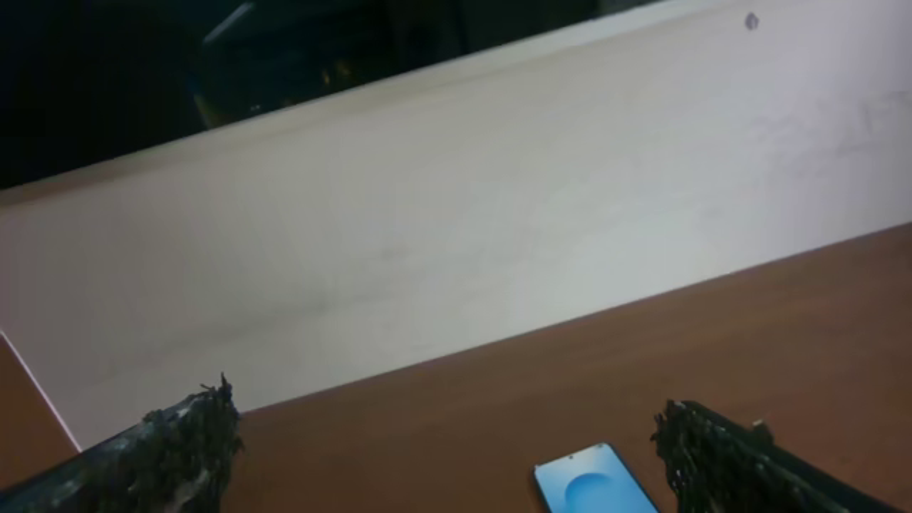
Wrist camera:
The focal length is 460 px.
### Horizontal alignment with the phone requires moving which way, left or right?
right

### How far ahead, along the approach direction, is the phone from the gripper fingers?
0.192 meters

